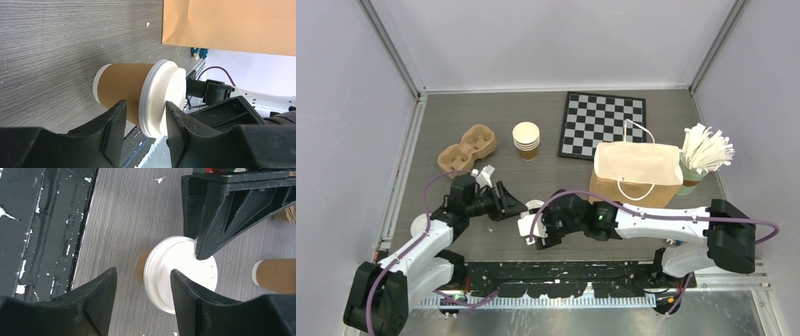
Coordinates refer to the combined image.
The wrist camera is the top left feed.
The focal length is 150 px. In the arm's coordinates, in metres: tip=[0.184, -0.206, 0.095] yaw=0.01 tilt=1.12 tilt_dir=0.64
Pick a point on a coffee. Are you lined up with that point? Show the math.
Coffee: pixel (124, 87)
Going straight down, the gripper lands at: (123, 97)
Error right in the image ≈ 0.001 m
Error up in the image ≈ 0.011 m
Image right, in the arm's axes = (cos(yaw), sin(yaw)) = (cos(0.01), sin(0.01)) = (1.000, 0.010)
Image up, in the arm's axes = (-sin(yaw), cos(yaw)) = (-0.010, 1.000)
Move = error right × image right + error up × image up = 0.001 × (1.000, 0.010) + 0.011 × (-0.010, 1.000) = (0.001, 0.011) m
New position = tip + move = (0.184, -0.206) + (0.001, 0.011) = (0.185, -0.195) m
Distance to move = √(0.001² + 0.011²) = 0.011 m
Lined up (within 0.02 m)? 0.011 < 0.02, so yes
